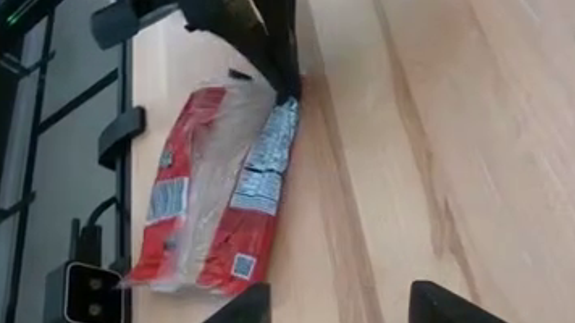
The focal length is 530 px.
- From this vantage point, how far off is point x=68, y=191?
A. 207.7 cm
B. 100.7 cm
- A. 207.7 cm
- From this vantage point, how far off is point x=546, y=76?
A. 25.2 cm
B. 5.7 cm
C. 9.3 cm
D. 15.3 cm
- A. 25.2 cm
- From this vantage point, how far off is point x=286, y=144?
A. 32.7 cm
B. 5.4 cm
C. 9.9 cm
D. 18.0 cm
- A. 32.7 cm
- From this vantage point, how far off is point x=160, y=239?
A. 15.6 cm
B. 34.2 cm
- B. 34.2 cm
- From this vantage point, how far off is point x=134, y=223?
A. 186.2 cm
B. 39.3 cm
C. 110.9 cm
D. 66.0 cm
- B. 39.3 cm
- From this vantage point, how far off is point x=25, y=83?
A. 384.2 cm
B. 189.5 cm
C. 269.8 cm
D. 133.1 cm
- C. 269.8 cm
